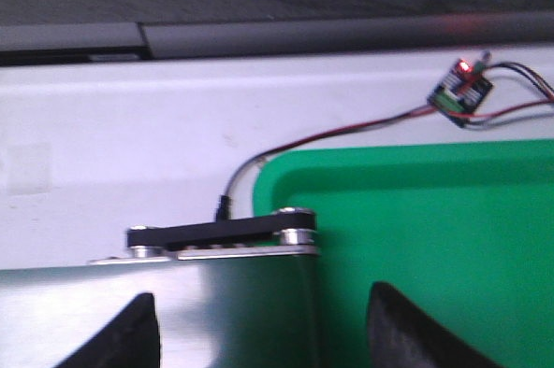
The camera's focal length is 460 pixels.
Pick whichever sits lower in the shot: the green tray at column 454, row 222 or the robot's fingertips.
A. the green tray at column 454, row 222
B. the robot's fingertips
B.
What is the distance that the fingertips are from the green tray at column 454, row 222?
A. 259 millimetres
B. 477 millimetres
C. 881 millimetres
A.
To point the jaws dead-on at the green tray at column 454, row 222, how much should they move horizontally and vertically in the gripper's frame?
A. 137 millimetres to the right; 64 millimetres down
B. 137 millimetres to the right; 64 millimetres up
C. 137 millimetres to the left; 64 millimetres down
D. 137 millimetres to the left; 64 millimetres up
A.
